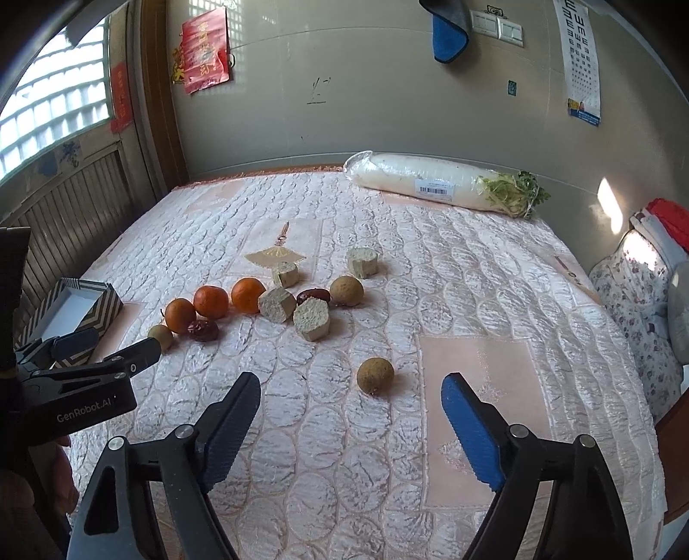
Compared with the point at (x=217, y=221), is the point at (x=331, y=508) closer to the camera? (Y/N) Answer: Y.
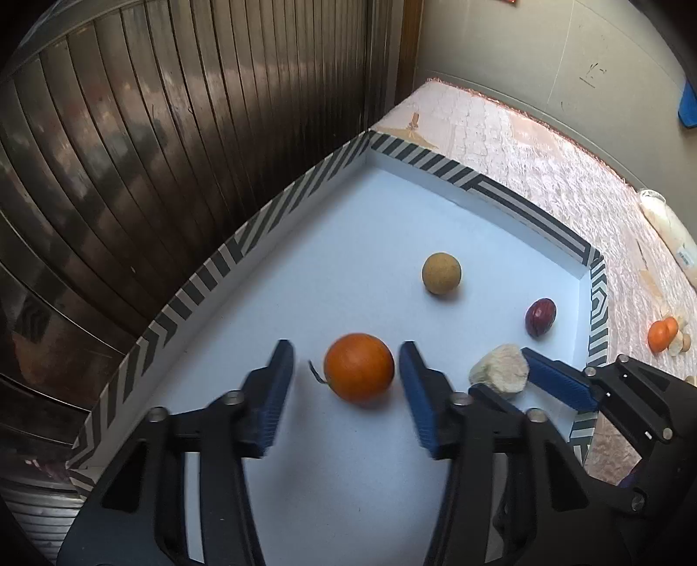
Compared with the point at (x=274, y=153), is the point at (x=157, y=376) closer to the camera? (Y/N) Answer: Y.
